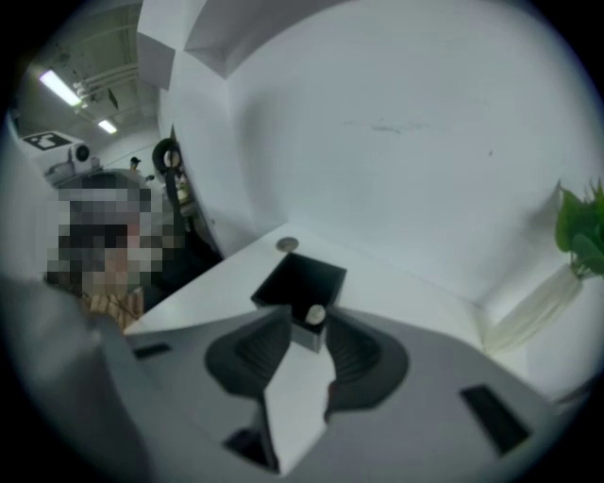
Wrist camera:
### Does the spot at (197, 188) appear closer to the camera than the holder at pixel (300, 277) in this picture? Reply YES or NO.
NO

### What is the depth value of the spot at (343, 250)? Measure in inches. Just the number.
14.5

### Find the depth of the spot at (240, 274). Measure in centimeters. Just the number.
31.5

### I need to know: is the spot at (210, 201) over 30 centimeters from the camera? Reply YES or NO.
YES

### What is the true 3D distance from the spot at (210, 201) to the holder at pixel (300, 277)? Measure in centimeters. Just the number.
53.2

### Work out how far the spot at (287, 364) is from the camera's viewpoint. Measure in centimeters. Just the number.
16.6

